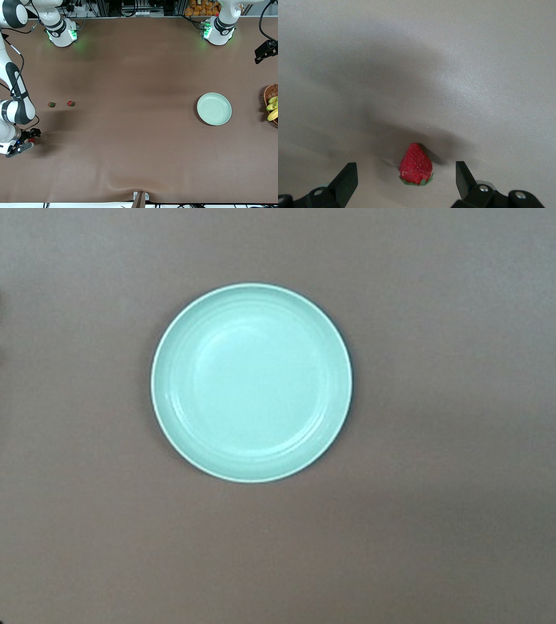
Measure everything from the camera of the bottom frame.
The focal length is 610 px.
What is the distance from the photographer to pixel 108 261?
59.8 centimetres

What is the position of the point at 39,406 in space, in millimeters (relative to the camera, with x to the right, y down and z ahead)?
(-252, -10, 618)

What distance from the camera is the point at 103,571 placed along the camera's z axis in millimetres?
651

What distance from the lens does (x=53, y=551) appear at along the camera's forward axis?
64.5 centimetres

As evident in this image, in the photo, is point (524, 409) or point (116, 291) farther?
point (524, 409)

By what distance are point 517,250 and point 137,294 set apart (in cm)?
37.9

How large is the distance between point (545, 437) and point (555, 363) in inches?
3.04

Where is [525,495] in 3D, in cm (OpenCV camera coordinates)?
(25.9, 8.4, 65.9)

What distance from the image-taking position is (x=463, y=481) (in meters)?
0.653

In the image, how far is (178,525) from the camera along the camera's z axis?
647 mm

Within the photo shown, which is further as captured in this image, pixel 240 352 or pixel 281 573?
pixel 281 573

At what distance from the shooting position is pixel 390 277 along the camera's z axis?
0.616 meters

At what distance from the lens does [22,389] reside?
61.4cm

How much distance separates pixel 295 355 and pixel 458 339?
165 mm

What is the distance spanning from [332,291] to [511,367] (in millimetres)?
198

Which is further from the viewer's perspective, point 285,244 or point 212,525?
point 212,525

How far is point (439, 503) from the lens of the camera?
656mm

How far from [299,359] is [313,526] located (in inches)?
7.09

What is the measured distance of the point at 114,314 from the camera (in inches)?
23.91

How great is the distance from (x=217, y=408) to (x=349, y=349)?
0.148 m

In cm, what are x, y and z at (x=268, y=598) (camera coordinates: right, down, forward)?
(-1.1, 20.2, 66.6)
